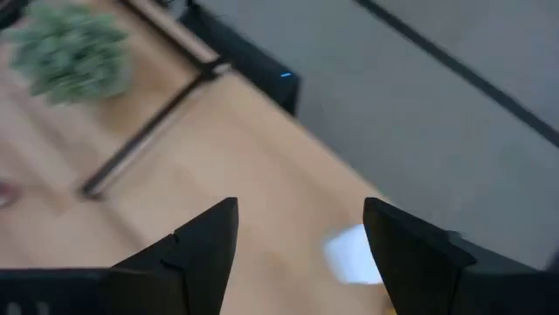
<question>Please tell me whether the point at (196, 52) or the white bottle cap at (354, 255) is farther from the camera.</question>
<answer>point at (196, 52)</answer>
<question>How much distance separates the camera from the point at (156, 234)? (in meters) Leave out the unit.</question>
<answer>0.290</answer>
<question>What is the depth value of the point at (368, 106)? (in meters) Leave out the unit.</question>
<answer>1.307</answer>
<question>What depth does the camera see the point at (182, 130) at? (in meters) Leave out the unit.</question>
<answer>0.316</answer>
